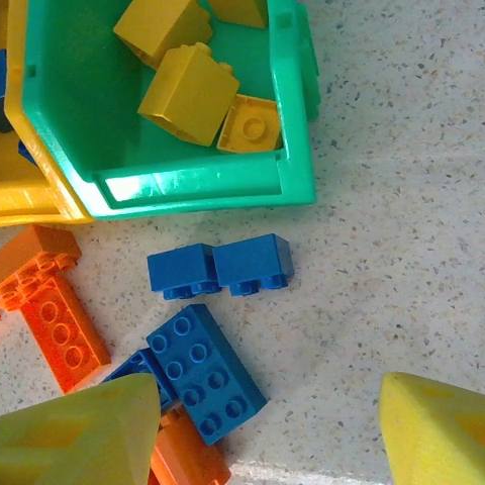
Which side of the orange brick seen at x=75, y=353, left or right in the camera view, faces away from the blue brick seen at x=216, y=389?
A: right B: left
B: left
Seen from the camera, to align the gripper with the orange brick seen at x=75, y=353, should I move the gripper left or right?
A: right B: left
B: left
